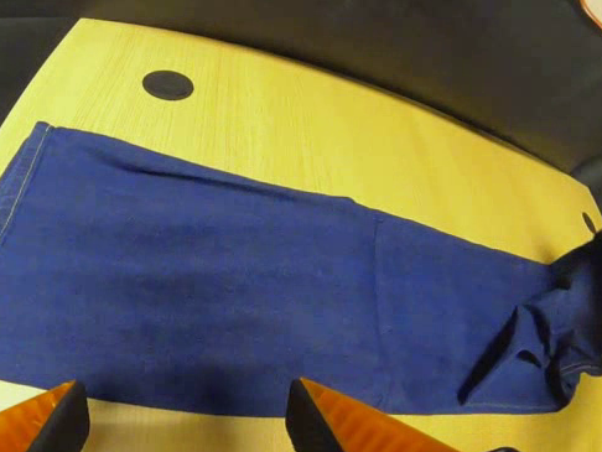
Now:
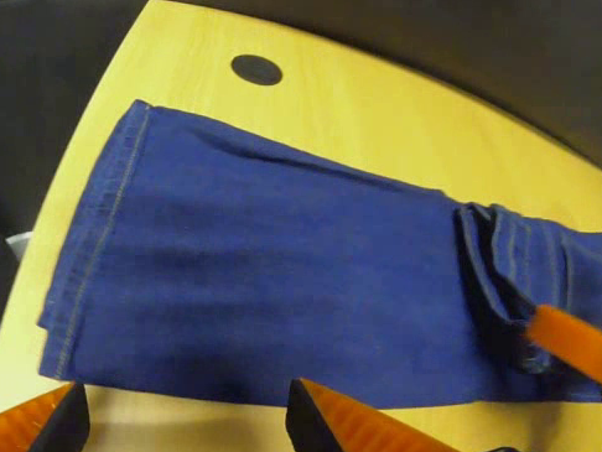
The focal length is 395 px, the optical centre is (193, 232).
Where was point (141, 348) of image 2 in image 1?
[20, 347]
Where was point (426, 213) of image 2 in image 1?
[323, 221]
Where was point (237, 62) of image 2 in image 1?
[149, 78]
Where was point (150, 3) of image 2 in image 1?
[79, 22]
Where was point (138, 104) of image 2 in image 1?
[39, 126]
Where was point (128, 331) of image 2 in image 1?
[9, 331]
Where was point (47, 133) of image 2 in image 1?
out of view
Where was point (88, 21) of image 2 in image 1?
[24, 42]
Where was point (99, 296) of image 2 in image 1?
out of view
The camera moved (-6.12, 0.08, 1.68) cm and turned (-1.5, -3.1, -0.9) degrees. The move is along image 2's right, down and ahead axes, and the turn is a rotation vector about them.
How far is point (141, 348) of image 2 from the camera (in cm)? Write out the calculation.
In image 1: (20, 347)
Lens distortion: too large to triangulate
Depth ≈ 18.6 cm
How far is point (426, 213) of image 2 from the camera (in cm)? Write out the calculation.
In image 1: (323, 221)
Lens distortion: too large to triangulate
Depth ≈ 27.2 cm
